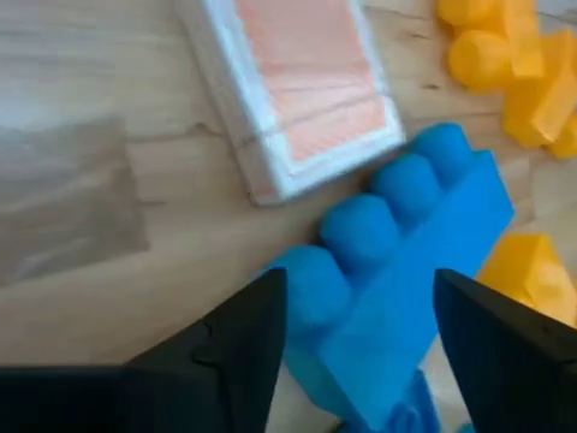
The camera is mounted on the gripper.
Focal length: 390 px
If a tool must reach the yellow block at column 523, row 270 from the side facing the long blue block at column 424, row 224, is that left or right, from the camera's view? left
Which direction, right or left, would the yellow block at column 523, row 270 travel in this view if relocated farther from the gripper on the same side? right
